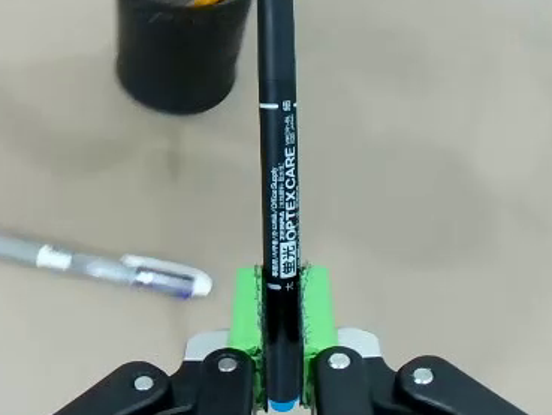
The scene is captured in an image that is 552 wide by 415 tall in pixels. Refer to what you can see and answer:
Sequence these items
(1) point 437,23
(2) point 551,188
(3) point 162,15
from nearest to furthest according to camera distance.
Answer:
(3) point 162,15, (2) point 551,188, (1) point 437,23

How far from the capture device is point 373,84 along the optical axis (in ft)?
1.237

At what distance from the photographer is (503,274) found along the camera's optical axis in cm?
33.4

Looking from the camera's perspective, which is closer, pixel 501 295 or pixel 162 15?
pixel 162 15

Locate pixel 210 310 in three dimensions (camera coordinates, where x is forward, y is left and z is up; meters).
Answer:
(0.289, 0.035, -0.056)

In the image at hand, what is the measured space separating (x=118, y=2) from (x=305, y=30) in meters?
0.160

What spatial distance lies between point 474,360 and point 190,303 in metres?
0.172

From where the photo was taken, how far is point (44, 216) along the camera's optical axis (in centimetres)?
29.0

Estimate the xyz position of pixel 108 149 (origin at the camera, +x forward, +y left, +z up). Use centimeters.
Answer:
(31.5, 10.1, 3.4)

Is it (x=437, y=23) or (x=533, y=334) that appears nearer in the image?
(x=533, y=334)

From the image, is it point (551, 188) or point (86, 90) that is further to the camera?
point (551, 188)

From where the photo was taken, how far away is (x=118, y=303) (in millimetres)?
281

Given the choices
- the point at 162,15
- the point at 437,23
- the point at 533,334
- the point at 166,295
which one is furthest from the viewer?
the point at 437,23

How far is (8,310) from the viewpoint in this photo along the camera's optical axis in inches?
10.45

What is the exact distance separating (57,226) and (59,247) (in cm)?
1.3

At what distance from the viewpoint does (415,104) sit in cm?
37.7

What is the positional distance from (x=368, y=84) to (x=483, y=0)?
0.585ft

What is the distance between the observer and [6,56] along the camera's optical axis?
0.324 m

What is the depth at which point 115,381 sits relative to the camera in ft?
0.323

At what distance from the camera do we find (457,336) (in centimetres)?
31.1

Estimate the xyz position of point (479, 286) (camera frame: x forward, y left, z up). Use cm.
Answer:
(32.7, -12.9, -5.2)

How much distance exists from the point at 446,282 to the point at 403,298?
0.032 meters

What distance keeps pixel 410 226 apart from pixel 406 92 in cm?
10.7
